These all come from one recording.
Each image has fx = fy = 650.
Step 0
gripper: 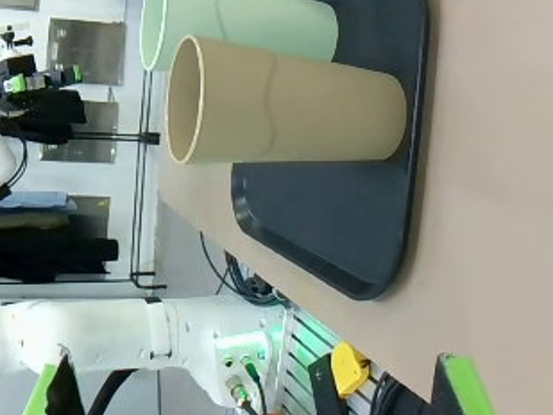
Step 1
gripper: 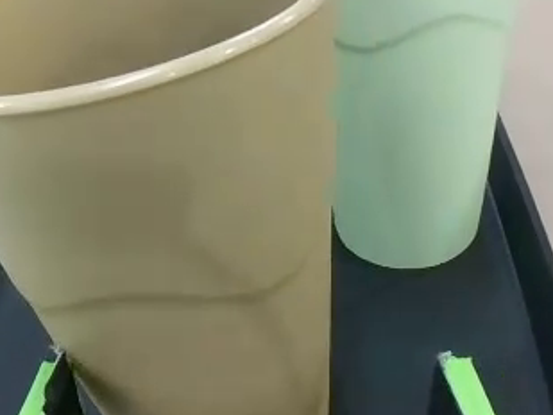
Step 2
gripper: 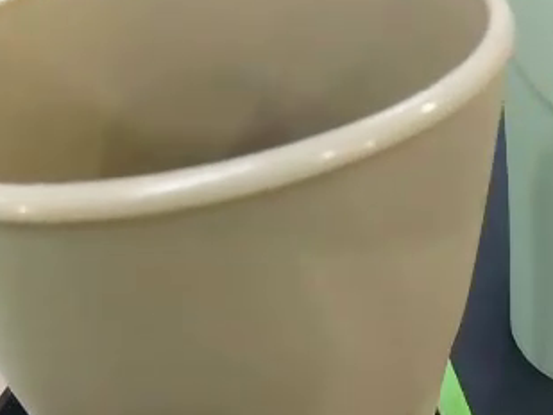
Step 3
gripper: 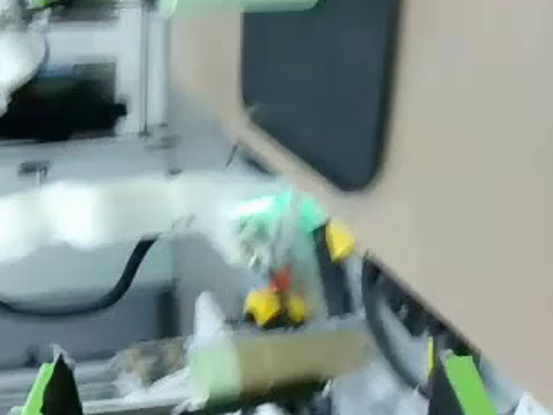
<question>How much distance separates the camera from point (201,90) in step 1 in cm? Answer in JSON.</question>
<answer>{"estimate_cm": 8.8}</answer>
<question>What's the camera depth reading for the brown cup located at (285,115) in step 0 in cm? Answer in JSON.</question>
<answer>{"estimate_cm": 41.2}</answer>
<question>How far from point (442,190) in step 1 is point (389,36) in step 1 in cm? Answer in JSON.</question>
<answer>{"estimate_cm": 7.0}</answer>
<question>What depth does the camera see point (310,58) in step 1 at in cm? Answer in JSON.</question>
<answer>{"estimate_cm": 10.2}</answer>
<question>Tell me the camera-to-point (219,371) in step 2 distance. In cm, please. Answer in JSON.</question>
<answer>{"estimate_cm": 6.5}</answer>
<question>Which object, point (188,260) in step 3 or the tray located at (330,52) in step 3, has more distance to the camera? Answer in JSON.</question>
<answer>{"estimate": "point (188,260) in step 3"}</answer>
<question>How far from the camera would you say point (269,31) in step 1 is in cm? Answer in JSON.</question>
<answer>{"estimate_cm": 9.2}</answer>
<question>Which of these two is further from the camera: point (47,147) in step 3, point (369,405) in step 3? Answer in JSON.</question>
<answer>{"estimate": "point (47,147) in step 3"}</answer>
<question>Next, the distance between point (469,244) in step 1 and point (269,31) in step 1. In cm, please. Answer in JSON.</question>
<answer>{"estimate_cm": 20.3}</answer>
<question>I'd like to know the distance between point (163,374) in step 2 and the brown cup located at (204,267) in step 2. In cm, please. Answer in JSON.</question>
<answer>{"estimate_cm": 1.6}</answer>
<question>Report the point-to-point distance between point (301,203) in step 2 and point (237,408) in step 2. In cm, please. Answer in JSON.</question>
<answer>{"estimate_cm": 2.8}</answer>
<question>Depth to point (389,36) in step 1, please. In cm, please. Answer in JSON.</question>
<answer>{"estimate_cm": 19.5}</answer>
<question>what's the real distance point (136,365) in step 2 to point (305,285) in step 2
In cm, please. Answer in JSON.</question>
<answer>{"estimate_cm": 2.0}</answer>
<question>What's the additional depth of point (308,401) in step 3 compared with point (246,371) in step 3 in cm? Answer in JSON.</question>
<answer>{"estimate_cm": 21.3}</answer>
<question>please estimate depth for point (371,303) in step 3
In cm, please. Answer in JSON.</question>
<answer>{"estimate_cm": 89.5}</answer>
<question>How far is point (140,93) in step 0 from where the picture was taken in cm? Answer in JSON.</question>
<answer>{"estimate_cm": 424.4}</answer>
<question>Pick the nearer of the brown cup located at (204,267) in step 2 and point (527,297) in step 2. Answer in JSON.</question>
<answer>{"estimate": "brown cup located at (204,267) in step 2"}</answer>
